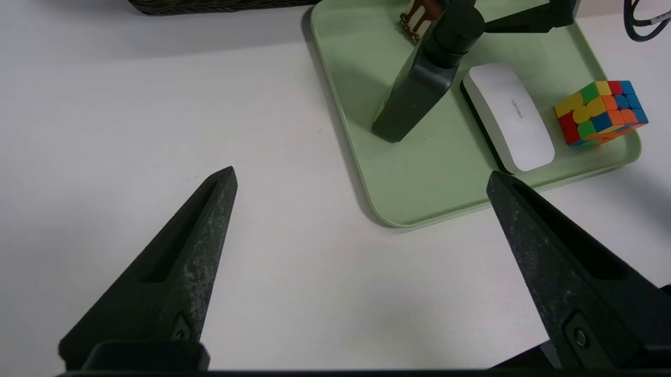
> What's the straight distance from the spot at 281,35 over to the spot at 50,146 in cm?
approximately 23.7 cm
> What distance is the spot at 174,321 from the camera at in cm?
approximately 7.1 cm
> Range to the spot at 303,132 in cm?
approximately 33.3 cm
